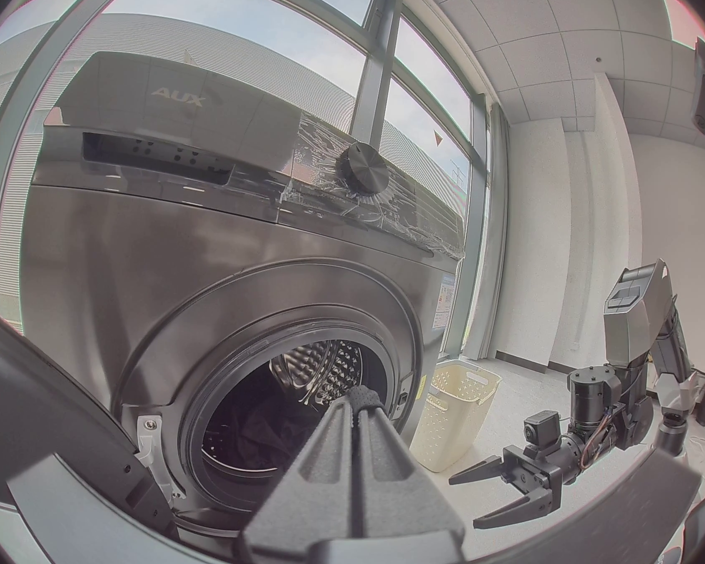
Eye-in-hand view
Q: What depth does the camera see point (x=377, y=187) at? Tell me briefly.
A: Point (x=377, y=187) is at a depth of 215 millimeters.
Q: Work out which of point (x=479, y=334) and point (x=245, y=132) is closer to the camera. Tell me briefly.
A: Checking point (x=479, y=334) against point (x=245, y=132), the one with less depth is point (x=245, y=132).
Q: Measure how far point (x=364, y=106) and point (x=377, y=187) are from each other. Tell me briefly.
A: The distance separating point (x=364, y=106) and point (x=377, y=187) is roughly 1046 millimeters.
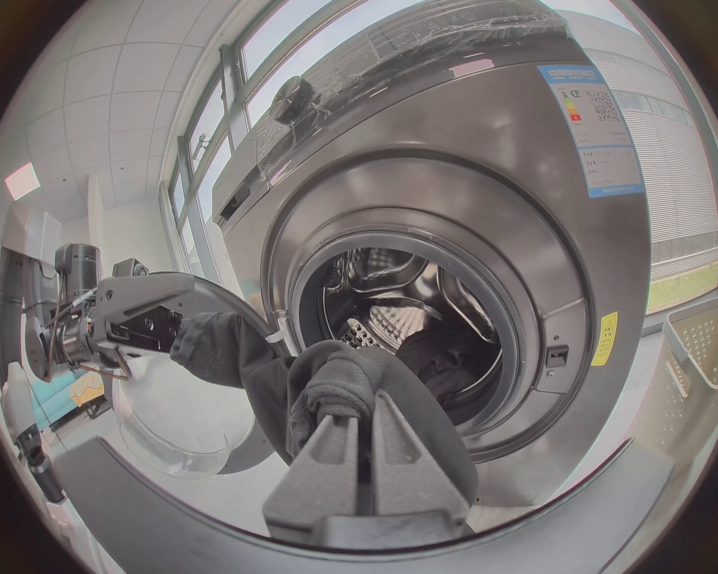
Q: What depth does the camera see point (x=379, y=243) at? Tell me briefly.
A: Point (x=379, y=243) is at a depth of 184 millimeters.
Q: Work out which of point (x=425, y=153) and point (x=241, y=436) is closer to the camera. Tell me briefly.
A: Checking point (x=425, y=153) against point (x=241, y=436), the one with less depth is point (x=425, y=153).
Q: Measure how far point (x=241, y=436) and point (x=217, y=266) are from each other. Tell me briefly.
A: The distance separating point (x=241, y=436) and point (x=217, y=266) is roughly 2289 millimeters.
